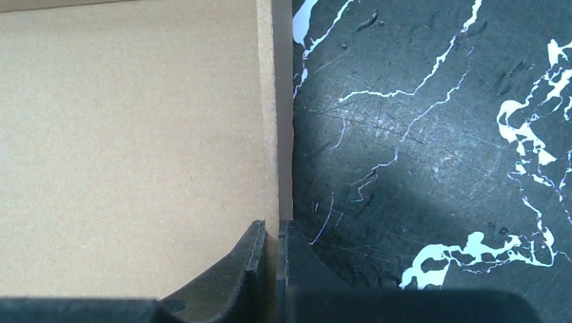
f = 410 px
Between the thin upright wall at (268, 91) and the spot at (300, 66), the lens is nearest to the thin upright wall at (268, 91).
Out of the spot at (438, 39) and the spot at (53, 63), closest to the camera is the spot at (438, 39).
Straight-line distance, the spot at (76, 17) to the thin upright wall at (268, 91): 13 centimetres.
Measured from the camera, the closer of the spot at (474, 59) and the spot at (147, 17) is the spot at (474, 59).
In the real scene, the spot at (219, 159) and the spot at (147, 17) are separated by 8 centimetres, point to point.
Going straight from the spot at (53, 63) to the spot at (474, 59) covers 20 centimetres.
